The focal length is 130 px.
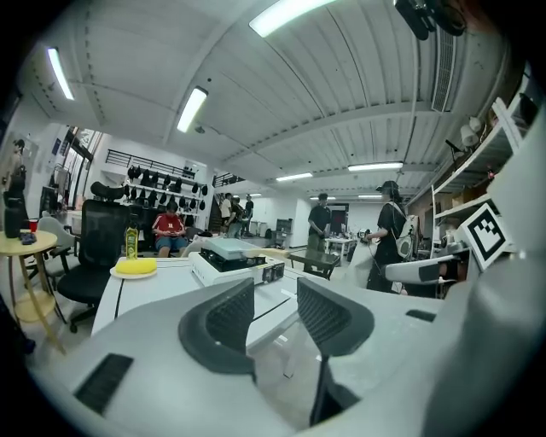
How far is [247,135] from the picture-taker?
2.54m

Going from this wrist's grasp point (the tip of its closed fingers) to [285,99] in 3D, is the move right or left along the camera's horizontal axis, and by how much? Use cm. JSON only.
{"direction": "right", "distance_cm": 15.8}

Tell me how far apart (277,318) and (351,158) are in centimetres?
358.7

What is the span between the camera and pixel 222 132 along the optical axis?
2471mm

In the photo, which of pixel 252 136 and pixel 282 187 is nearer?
pixel 252 136

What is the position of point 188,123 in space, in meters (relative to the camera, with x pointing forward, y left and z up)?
(1.648, 1.431, 1.567)

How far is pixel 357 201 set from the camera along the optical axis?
473.8 centimetres

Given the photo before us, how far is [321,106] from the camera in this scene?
155.3 centimetres

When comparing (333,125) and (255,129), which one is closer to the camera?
(333,125)

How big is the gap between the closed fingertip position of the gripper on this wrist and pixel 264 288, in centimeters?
40.3

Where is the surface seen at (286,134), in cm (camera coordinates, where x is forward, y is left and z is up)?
(227.5, -23.3, 161.4)

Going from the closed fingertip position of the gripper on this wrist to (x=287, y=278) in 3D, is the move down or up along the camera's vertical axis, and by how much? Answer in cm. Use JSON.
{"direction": "down", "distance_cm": 23.6}

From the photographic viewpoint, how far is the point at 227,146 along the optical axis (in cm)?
304.0

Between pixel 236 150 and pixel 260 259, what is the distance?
11.444 ft

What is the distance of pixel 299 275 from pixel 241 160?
3544 mm

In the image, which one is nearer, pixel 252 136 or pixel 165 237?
pixel 165 237

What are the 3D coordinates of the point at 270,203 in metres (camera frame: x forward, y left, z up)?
(5.448, 0.184, 0.555)

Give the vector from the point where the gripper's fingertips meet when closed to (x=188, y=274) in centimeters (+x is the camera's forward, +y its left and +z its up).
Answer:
(31.7, 34.6, -17.4)

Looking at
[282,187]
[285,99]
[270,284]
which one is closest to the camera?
[270,284]

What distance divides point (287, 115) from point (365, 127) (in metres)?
1.39

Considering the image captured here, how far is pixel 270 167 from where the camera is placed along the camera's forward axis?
4028mm

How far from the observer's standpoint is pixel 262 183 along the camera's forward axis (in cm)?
485.4

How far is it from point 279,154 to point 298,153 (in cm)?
50.6

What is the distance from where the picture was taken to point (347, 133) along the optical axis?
6.614ft

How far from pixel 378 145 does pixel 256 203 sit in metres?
4.70

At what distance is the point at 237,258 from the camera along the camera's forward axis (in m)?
0.42

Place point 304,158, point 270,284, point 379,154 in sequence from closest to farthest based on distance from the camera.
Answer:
point 270,284 < point 379,154 < point 304,158
